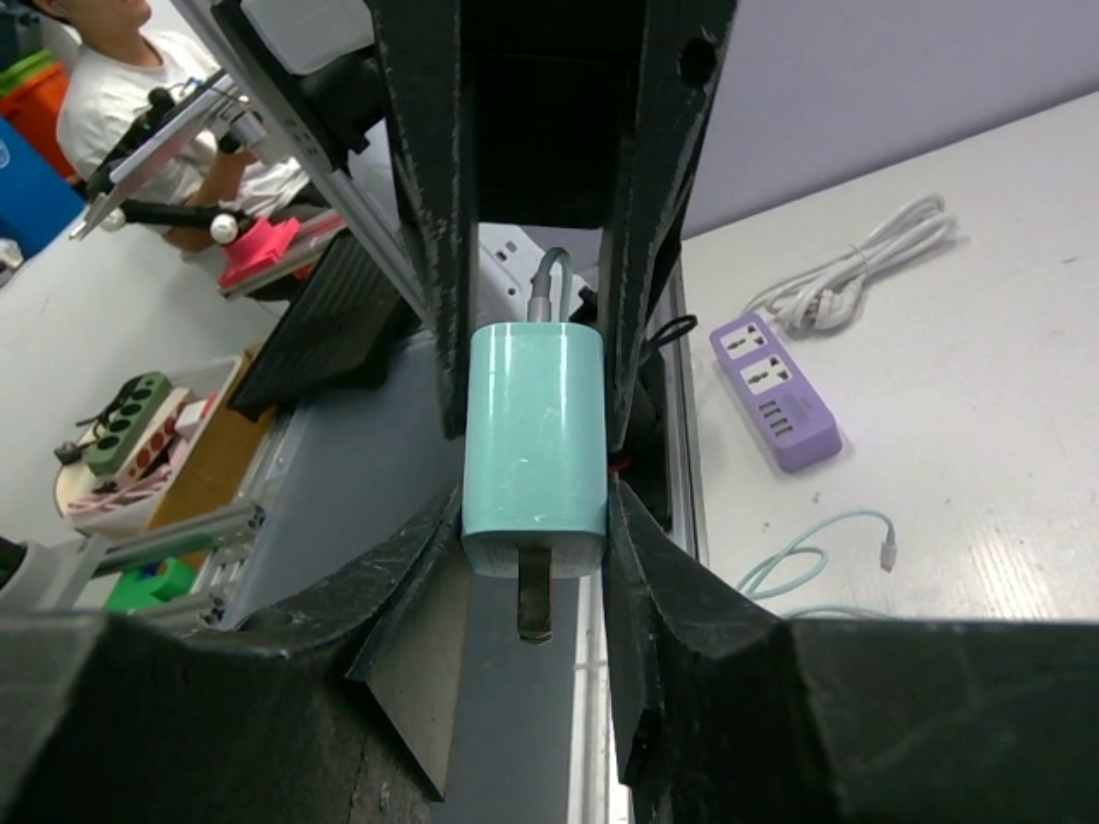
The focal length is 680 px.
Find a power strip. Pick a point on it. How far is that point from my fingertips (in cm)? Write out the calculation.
Where the fingertips would meet: at (538, 492), depth ≈ 14.9 cm
Power strip: at (795, 424), depth ≈ 50.2 cm
Ahead = object depth - fingertip depth = 50.2 - 14.9 = 35.3 cm
Right of the fingertips ≈ 17.9 cm
Down from the fingertips ≈ -0.6 cm
Straight-line distance = sqrt(ahead^2 + right^2 + down^2) = sqrt(35.3^2 + 17.9^2 + (-0.6)^2) = 39.6 cm
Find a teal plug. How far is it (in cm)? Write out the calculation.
Position in the image: (536, 430)
Opposite edges: (466, 445), (605, 445)
Apparent size = 605 - 466 = 139 px
Physical size ≈ 2.6 cm
Depth = focal length * physical size / apparent size = 680 * 2.6 / 139 = 12.7 cm
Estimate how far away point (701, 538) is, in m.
0.511
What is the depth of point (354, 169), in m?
0.489
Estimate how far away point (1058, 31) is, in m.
0.616
